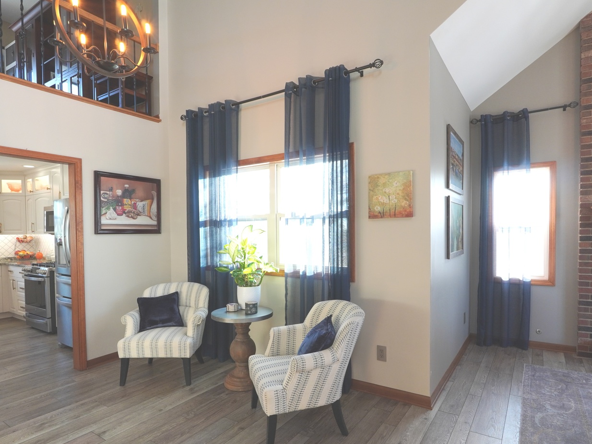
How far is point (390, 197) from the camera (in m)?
2.721
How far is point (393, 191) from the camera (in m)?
2.721
